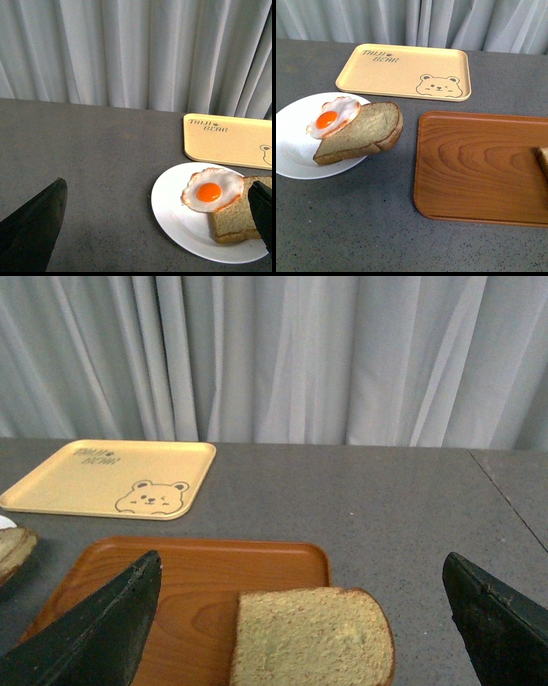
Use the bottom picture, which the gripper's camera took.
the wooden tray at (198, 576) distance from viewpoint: 40.4 cm.
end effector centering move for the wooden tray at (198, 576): Left: 9.9 cm / down: 22.6 cm.
